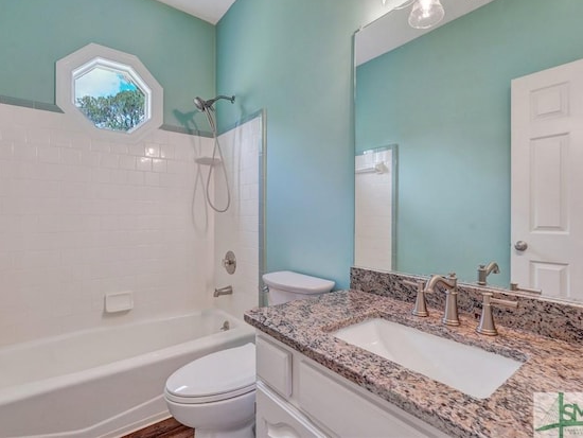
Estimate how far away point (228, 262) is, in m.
2.34
